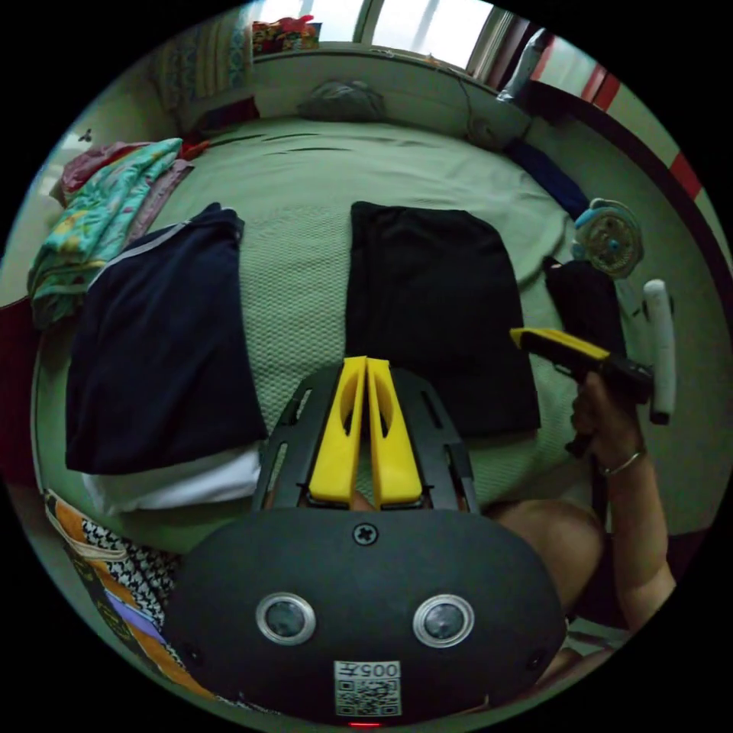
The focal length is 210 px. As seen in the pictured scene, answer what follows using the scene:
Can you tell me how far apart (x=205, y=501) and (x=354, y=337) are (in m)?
0.298

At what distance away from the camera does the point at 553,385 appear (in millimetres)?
344

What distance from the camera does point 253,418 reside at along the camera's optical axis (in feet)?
0.736

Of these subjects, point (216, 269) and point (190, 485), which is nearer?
point (190, 485)

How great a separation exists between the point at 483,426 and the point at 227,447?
1.157 ft

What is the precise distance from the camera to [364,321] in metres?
0.300

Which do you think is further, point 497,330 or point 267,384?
point 497,330

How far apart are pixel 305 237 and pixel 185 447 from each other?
372mm

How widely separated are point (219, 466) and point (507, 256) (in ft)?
2.051

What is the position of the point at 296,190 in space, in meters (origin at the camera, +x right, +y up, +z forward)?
(-0.171, 0.427, 0.376)

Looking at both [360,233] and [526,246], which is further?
[526,246]

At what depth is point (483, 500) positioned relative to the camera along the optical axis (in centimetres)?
27.7

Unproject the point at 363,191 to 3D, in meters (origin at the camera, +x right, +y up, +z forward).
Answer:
(-0.016, 0.431, 0.401)

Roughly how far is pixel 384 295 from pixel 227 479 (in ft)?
1.065

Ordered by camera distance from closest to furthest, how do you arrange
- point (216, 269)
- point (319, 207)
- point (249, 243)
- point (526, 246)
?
point (216, 269), point (249, 243), point (319, 207), point (526, 246)

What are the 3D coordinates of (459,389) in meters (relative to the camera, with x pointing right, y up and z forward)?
(0.136, -0.025, 0.308)

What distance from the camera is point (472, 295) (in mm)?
337

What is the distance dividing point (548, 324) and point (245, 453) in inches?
24.01

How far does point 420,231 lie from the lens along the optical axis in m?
0.345

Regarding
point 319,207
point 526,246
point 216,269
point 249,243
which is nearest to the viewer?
point 216,269

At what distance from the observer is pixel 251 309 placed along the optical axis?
27.9 cm

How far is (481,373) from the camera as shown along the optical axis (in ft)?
1.044

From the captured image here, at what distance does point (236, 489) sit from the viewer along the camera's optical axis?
0.655ft
